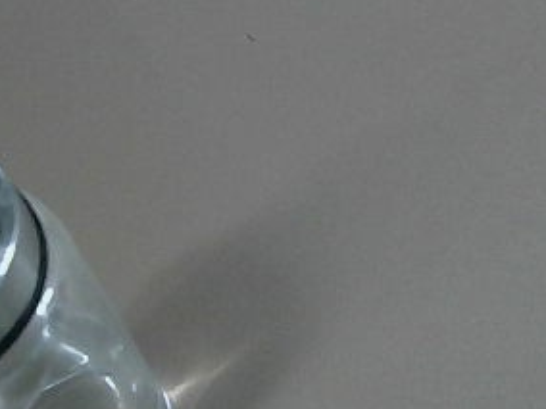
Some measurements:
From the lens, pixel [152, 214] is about 0.361 metres away.
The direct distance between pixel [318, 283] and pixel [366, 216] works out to 0.034 metres.
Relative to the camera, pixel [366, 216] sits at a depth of 0.350 metres.
